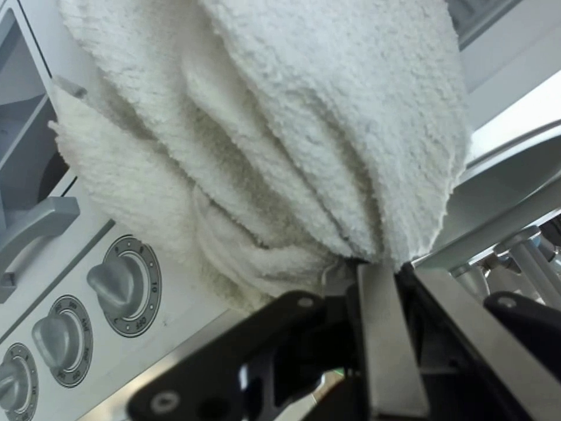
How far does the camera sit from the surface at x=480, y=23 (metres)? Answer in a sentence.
The estimated depth of the surface at x=480, y=23 from the camera is 0.146 metres.
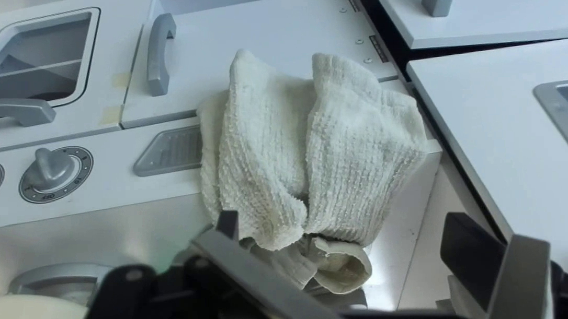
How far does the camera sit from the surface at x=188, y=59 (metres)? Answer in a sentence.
The estimated depth of the surface at x=188, y=59 from the camera is 0.374 metres.
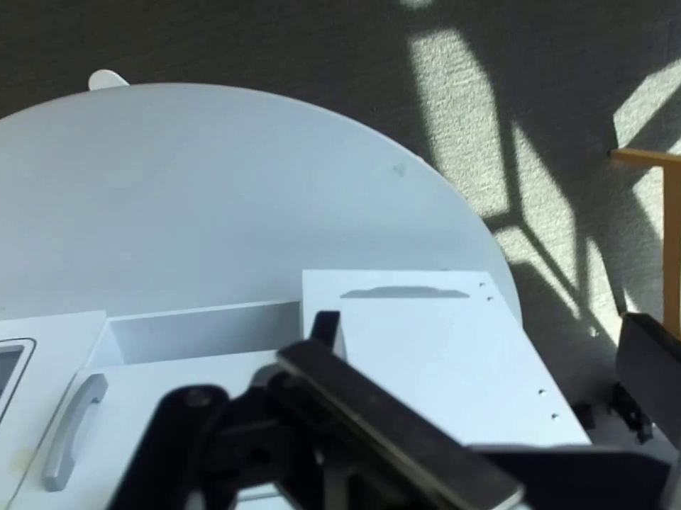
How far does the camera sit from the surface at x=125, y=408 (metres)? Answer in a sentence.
The estimated depth of the surface at x=125, y=408 from the camera is 0.523 metres.
